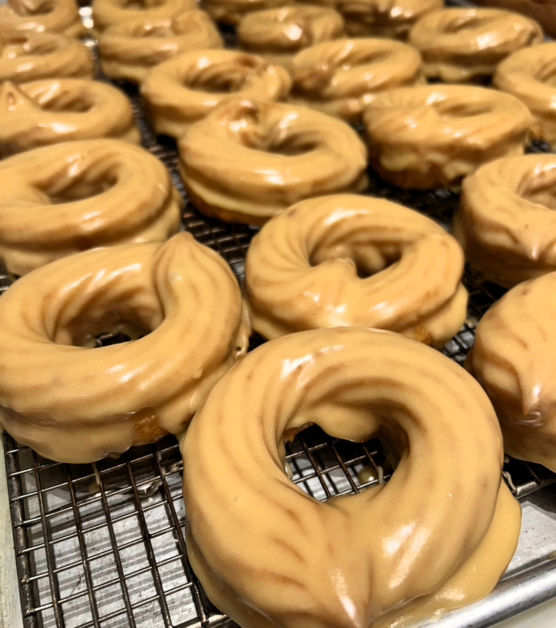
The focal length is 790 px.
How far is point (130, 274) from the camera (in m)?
0.313
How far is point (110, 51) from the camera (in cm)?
46.0
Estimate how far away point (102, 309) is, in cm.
31.6
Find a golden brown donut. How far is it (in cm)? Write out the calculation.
Location: (354, 271)
Edges: (245, 264), (460, 279)
Size in pixels = sqrt((460 - 245)^2 + (279 - 264)^2) = 216 px
Real size: about 8.6 cm
Distance = focal length * real size / size in pixels = 790 * 8.6 / 216 = 31.5 cm
